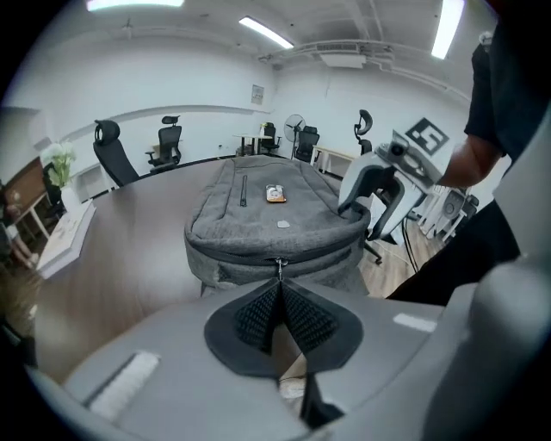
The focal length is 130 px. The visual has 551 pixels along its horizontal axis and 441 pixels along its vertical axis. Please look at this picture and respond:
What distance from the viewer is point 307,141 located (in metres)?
2.863

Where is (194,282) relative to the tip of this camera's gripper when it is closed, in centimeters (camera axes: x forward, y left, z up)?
(4.9, 13.1, -4.3)

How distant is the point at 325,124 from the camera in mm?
2739

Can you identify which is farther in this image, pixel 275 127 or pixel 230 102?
pixel 275 127

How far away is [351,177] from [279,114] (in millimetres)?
4512

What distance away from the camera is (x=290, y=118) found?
3158 mm

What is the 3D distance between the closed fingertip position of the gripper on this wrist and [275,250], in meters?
0.030

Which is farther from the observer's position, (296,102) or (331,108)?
(296,102)

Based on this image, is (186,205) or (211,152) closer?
(186,205)

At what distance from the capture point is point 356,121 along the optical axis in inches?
89.60

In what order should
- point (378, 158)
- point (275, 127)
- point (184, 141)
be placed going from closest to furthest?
point (378, 158) < point (184, 141) < point (275, 127)

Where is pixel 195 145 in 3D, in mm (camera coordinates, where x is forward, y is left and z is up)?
(2606, 1983, 1723)

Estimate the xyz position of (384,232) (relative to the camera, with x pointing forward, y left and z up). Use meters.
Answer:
(0.126, -0.124, -0.019)

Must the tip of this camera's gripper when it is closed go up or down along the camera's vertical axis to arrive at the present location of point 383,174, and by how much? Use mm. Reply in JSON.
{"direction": "up", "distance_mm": 117}

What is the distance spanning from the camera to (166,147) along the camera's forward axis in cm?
163.0

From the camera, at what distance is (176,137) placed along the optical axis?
1.716 m

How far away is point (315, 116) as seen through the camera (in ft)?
9.229

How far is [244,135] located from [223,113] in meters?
0.976

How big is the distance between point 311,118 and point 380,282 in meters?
3.777

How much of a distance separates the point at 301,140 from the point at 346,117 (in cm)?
122.5

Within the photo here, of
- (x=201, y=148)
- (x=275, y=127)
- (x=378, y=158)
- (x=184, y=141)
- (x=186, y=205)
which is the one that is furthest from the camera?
(x=275, y=127)

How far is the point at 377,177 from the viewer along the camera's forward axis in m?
0.165

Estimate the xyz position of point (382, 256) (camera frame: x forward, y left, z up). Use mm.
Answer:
(1241, -1221, -458)

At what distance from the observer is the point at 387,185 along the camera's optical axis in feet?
0.572

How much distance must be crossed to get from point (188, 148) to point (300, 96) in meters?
3.260

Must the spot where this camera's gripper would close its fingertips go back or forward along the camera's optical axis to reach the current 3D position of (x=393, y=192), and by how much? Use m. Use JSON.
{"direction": "forward", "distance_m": 0.054}

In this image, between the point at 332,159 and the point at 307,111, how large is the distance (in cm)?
150.2
